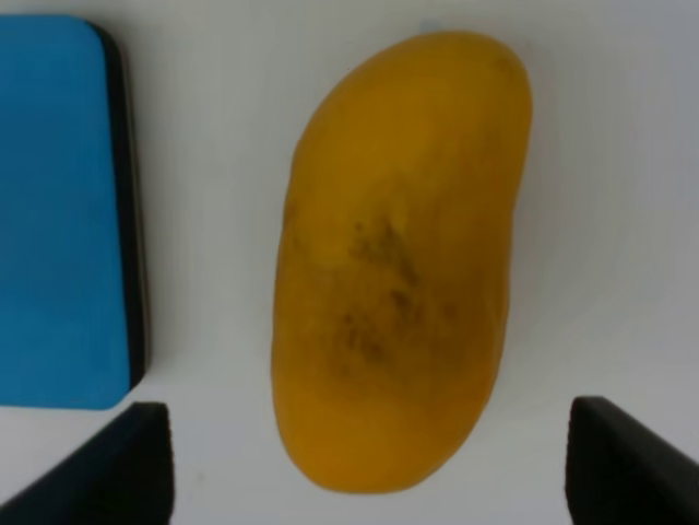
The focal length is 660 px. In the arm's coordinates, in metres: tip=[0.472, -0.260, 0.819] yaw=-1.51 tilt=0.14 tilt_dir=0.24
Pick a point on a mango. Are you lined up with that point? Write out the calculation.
Mango: at (391, 294)
Where the gripper would land: (372, 362)
Error right in the picture ~ 0.004 m
Error up in the picture ~ 0.016 m
Picture right, in the arm's axes = (cos(yaw), sin(yaw)) = (cos(-1.51), sin(-1.51)) = (0.061, -0.998)
Picture up, in the arm's axes = (-sin(yaw), cos(yaw)) = (0.998, 0.061)
Move = error right * picture right + error up * picture up = 0.004 * (0.061, -0.998) + 0.016 * (0.998, 0.061) = (0.016, -0.003) m
Target = tip + move = (0.472, -0.260) + (0.016, -0.003) = (0.488, -0.263) m
Length of the move = sqrt(0.016**2 + (-0.003)**2) = 0.016 m
Lined up (within 0.02 m)? 0.016 < 0.02, so yes
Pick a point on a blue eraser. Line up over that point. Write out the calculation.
Blue eraser: at (71, 268)
Where the gripper would land: (372, 362)
Error right in the picture ~ -0.085 m
Error up in the picture ~ 0.012 m
Picture right, in the arm's axes = (cos(yaw), sin(yaw)) = (cos(-1.51), sin(-1.51)) = (0.061, -0.998)
Picture up, in the arm's axes = (-sin(yaw), cos(yaw)) = (0.998, 0.061)
Move = error right * picture right + error up * picture up = -0.085 * (0.061, -0.998) + 0.012 * (0.998, 0.061) = (0.007, 0.086) m
Target = tip + move = (0.472, -0.260) + (0.007, 0.086) = (0.479, -0.174) m
Length of the move = sqrt(0.007**2 + 0.086**2) = 0.086 m
Already lined up (within 0.02 m)? 0.086 >= 0.02, so no
